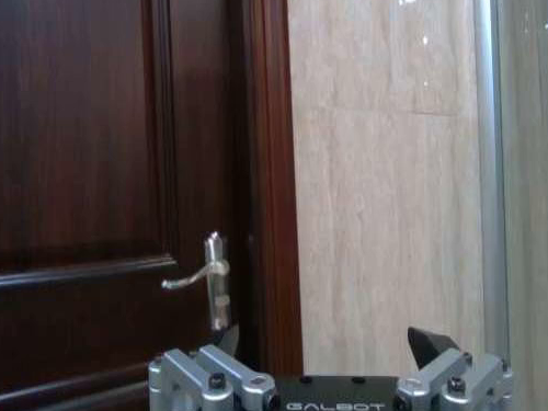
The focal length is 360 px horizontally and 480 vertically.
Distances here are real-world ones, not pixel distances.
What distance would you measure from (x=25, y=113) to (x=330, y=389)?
0.665 m

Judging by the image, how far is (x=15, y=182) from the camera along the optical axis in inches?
24.07

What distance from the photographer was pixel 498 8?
80.9 centimetres

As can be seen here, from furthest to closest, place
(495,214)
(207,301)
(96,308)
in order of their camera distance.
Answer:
(495,214)
(207,301)
(96,308)

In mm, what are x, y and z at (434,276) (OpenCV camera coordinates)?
(355, 118, 755)

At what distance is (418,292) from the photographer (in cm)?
73.9

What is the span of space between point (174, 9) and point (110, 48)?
0.423ft

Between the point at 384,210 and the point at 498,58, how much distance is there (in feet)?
1.356

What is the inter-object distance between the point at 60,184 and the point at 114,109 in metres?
0.130

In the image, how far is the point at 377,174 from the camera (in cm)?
71.7

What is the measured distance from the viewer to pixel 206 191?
27.73 inches

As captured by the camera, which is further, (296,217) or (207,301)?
(207,301)

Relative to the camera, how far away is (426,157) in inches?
29.98

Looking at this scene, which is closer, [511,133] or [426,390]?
[426,390]

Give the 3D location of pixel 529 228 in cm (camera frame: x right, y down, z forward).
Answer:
(60.6, 4.0, 78.9)

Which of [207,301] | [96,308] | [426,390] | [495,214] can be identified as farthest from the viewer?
[495,214]

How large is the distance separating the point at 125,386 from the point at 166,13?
0.512m

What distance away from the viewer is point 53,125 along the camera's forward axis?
0.631m

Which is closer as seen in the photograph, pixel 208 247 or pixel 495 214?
pixel 208 247

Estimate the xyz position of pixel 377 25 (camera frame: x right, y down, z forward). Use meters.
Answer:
(0.218, -0.281, 0.734)

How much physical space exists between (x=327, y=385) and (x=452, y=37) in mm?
847

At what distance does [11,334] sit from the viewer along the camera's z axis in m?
0.599

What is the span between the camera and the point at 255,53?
0.636 meters
